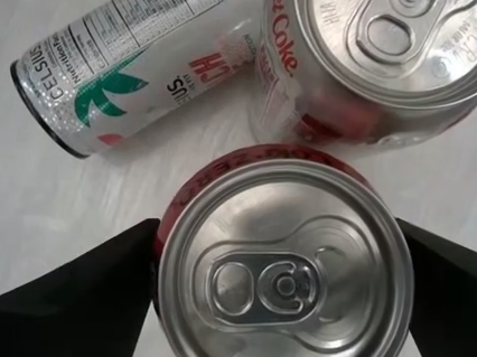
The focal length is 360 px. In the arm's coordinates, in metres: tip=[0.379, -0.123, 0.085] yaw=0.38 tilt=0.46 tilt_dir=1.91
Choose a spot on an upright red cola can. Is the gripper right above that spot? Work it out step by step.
Upright red cola can: pixel (284, 268)
Going straight down, the gripper lands at: (266, 233)
Error right in the image ≈ 0.001 m
Error up in the image ≈ -0.006 m
Image right, in the arm's axes = (cos(yaw), sin(yaw)) = (cos(0.38), sin(0.38)) = (0.929, 0.371)
Image up, in the arm's axes = (-sin(yaw), cos(yaw)) = (-0.371, 0.929)
Move = error right · image right + error up · image up = 0.001 · (0.929, 0.371) + (-0.006) · (-0.371, 0.929) = (0.003, -0.005) m
Goal = tip + move = (0.379, -0.123) + (0.003, -0.005) = (0.382, -0.128) m
Length of the move = √(0.003² + (-0.005)²) = 0.006 m
Lined up (within 0.02 m)? 0.006 < 0.02, so yes
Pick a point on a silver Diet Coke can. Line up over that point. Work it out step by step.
Silver Diet Coke can: pixel (398, 43)
Going straight down, the gripper lands at: (266, 233)
Error right in the image ≈ 0.026 m
Error up in the image ≈ 0.044 m
Image right, in the arm's axes = (cos(yaw), sin(yaw)) = (cos(0.38), sin(0.38)) = (0.929, 0.371)
Image up, in the arm's axes = (-sin(yaw), cos(yaw)) = (-0.371, 0.929)
Move = error right · image right + error up · image up = 0.026 · (0.929, 0.371) + 0.044 · (-0.371, 0.929) = (0.008, 0.051) m
Goal = tip + move = (0.379, -0.123) + (0.008, 0.051) = (0.387, -0.072) m
Length of the move = √(0.008² + 0.051²) = 0.052 m
Lined up before moving (within 0.02 m)? 0.052 ≥ 0.02, so no
